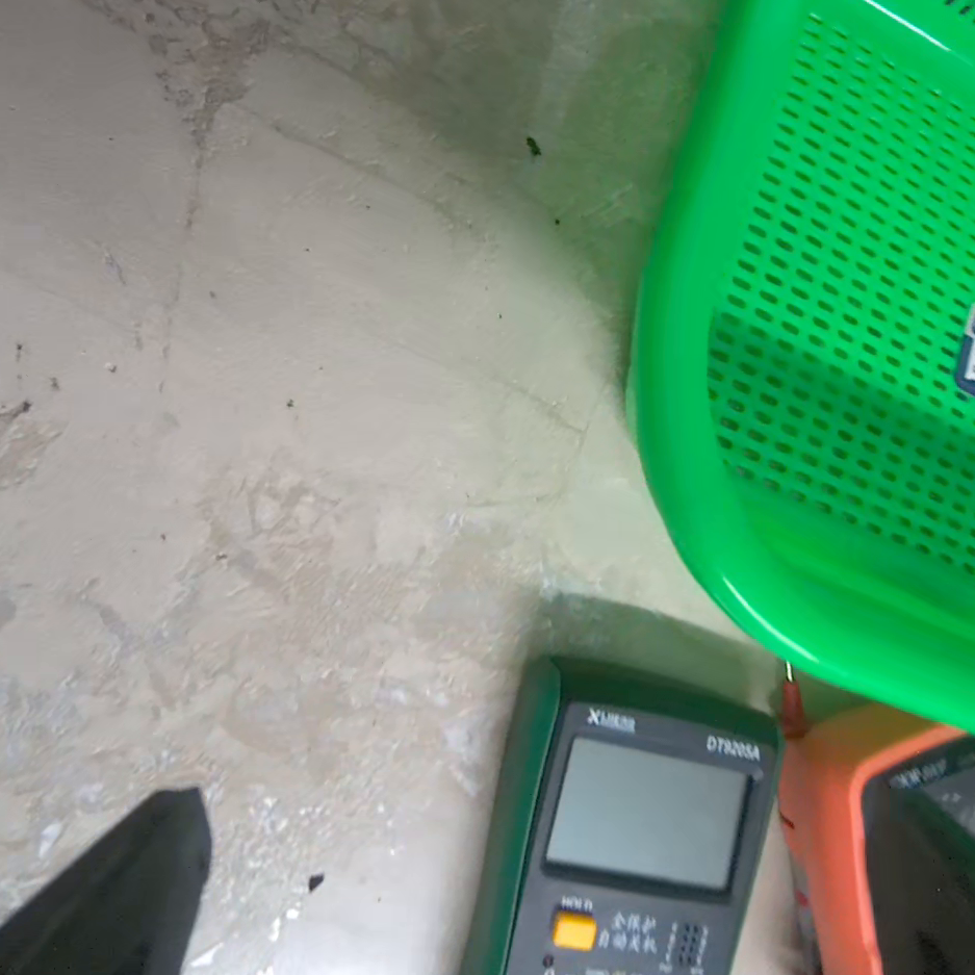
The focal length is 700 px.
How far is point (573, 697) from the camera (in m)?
0.204
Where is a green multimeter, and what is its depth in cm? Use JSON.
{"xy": [632, 809], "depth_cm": 20.8}
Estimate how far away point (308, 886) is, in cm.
20.4
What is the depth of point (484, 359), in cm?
22.7
